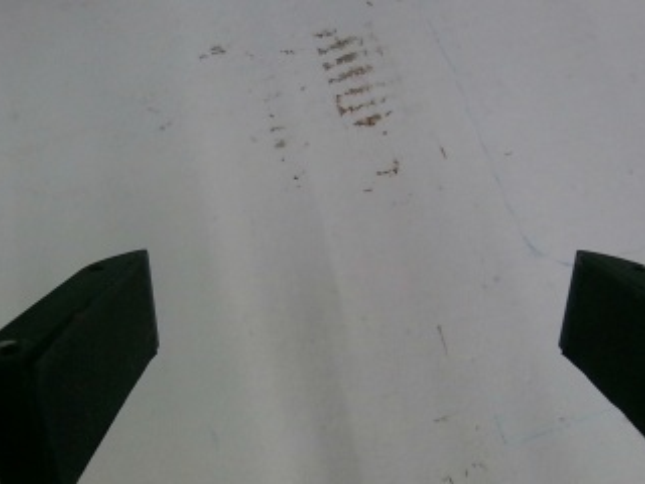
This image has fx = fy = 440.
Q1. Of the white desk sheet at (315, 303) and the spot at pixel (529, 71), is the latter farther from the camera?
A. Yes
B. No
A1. A. Yes

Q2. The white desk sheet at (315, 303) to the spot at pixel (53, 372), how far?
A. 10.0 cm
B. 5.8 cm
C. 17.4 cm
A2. C. 17.4 cm

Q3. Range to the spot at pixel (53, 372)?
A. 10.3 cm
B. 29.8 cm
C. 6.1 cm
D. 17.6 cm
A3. C. 6.1 cm

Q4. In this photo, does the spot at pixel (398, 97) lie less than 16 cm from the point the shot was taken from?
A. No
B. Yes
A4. A. No

